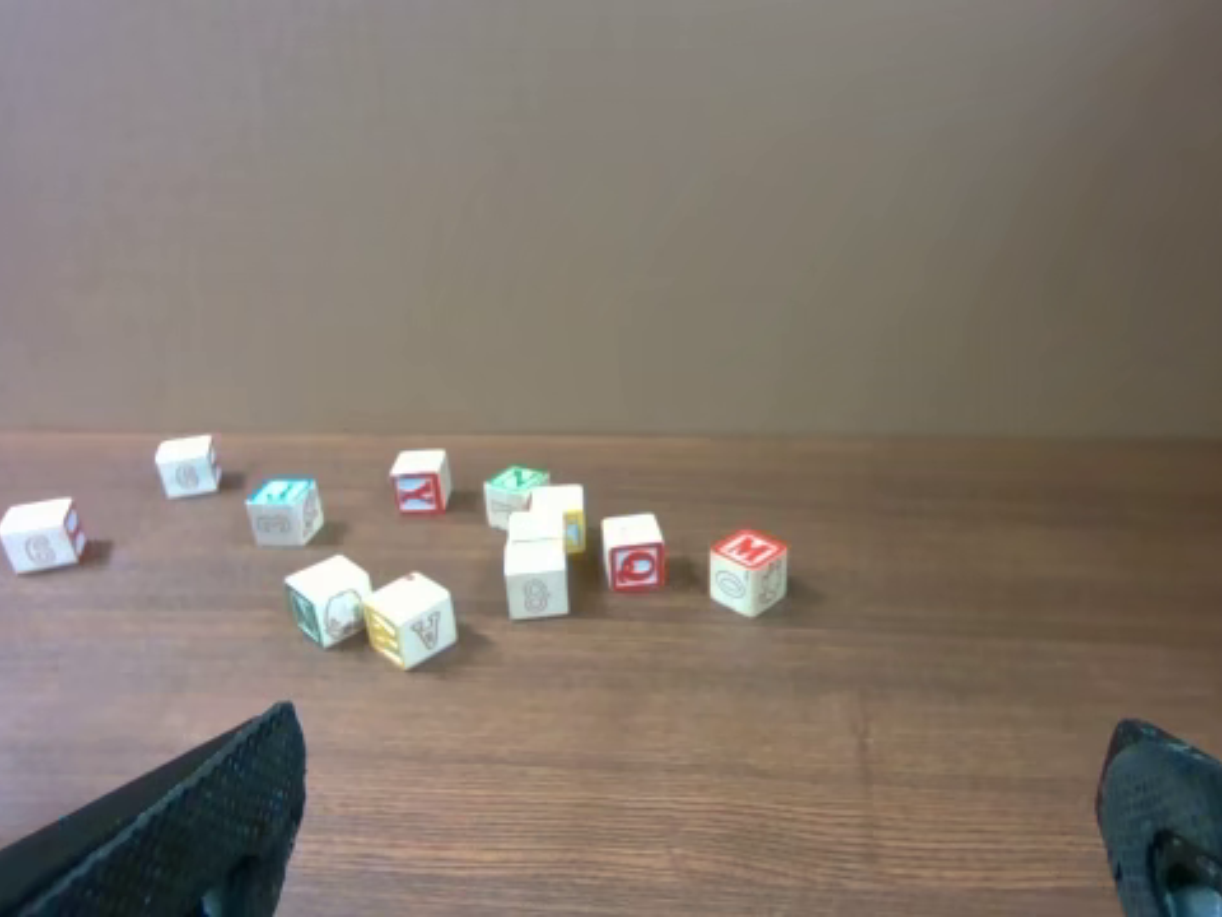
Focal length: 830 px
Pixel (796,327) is 0.084 m above the table.
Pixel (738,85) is 0.245 m above the table.
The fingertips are 0.184 m off the table.
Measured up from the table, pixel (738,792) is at 0.000 m.
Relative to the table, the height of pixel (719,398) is 0.029 m.
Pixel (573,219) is 0.161 m above the table.
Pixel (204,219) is 0.162 m above the table.
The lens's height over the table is 0.256 m.
